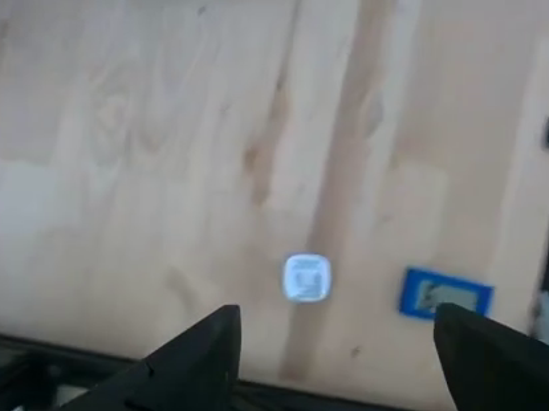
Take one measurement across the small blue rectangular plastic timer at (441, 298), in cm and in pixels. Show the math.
Physical size ≈ 6.5 cm
Endpoints: (402, 289), (487, 309)
Size in the image = √((487 - 402)² + (309 - 289)²) = 87 px
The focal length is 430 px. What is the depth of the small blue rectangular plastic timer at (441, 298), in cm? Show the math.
Distance from the camera = focal length × physical size / size in the image = 430 × 6.5 / 87 = 32.1 cm
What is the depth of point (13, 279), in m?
0.29
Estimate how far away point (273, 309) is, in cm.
30.8
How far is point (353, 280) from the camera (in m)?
0.31
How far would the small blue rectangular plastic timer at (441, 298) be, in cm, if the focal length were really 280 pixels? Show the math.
Distance from the camera = focal length × physical size / size in the image = 280 × 6.5 / 87 = 20.9 cm
